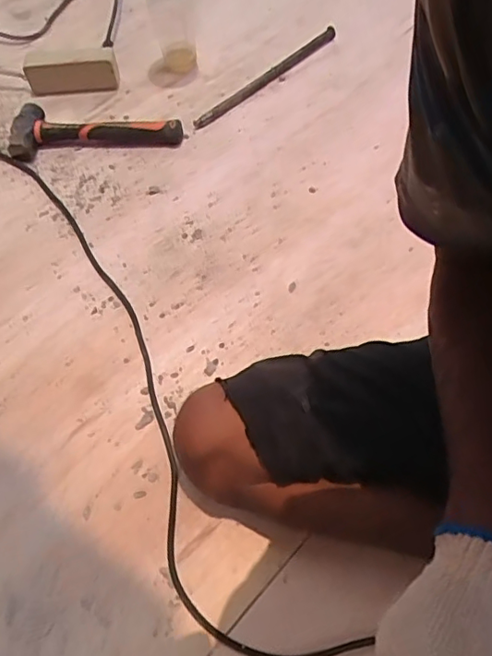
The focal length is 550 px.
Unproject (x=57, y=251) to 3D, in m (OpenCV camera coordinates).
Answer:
(-0.278, -0.113, 0.817)

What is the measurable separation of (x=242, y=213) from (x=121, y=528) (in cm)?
47.9

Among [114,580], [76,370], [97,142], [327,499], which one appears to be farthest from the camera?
[97,142]

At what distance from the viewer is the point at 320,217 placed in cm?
84.0

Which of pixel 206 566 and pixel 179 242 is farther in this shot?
pixel 179 242

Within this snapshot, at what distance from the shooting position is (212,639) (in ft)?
1.86

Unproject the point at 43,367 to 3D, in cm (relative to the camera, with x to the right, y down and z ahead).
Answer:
(-26.6, 5.2, 72.5)

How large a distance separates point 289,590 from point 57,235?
0.58 metres

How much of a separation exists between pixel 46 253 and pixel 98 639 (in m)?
0.52

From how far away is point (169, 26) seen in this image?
976 mm

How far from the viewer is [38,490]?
2.134ft

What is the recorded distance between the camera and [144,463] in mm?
660

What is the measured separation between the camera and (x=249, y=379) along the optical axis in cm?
58.4

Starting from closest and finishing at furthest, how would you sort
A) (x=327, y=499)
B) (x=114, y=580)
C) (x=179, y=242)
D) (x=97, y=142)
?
(x=327, y=499), (x=114, y=580), (x=179, y=242), (x=97, y=142)

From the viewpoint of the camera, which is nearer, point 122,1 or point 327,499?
point 327,499

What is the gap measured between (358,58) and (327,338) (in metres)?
0.58

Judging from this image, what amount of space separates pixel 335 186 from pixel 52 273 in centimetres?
44.3

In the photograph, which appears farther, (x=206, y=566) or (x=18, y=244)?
(x=18, y=244)

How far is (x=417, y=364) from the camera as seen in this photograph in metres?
0.56

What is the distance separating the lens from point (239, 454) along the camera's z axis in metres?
0.55

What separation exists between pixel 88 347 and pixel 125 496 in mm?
209

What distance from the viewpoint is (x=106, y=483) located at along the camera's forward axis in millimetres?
651

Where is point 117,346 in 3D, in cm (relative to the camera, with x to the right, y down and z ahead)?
(-17.2, 2.5, 73.7)
